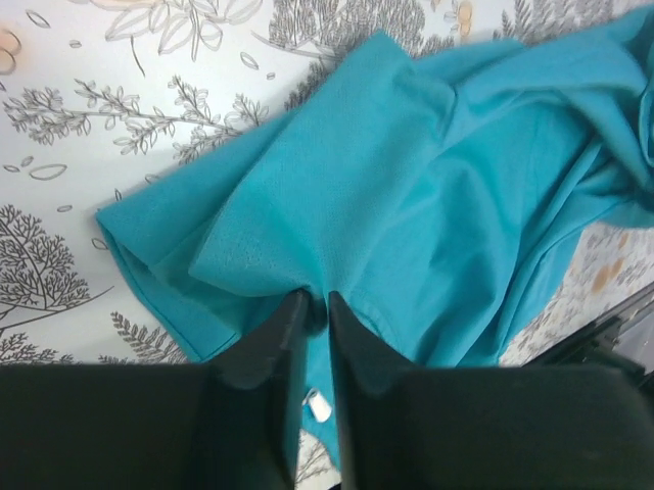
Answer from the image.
<question>Determine whether point (x=429, y=28) or point (x=277, y=378) is closer to the camera. Return JSON.</question>
<answer>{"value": "point (x=277, y=378)"}</answer>
<question>What's the extra depth of point (x=584, y=152) beyond point (x=430, y=174)? Answer in millimeters. Return JSON.</question>
<answer>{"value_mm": 90}</answer>
<question>What distance is point (x=124, y=85) from the camera at? Answer in millimeters. Return JSON.</question>
<answer>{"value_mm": 143}</answer>
<question>How far apart are point (x=584, y=152) and point (x=268, y=272) in real space, point to point? Answer in millimeters. Return JSON.</question>
<answer>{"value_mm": 313}</answer>
<question>Estimate the distance from the camera to point (x=268, y=272). Answer in millimeters. Return JSON.</question>
<answer>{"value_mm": 150}</answer>
<question>Guess how far point (x=273, y=43) is from the lens. Answer in millimeters. Return JSON.</question>
<answer>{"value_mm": 168}</answer>
<question>Determine the distance from point (x=430, y=174) to point (x=429, y=28). Answer in millimeters. Return JSON.</question>
<answer>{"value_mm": 79}</answer>
<question>Say how far point (x=273, y=43) is from point (x=277, y=378). Answer in millimeters. Return JSON.</question>
<answer>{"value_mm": 145}</answer>
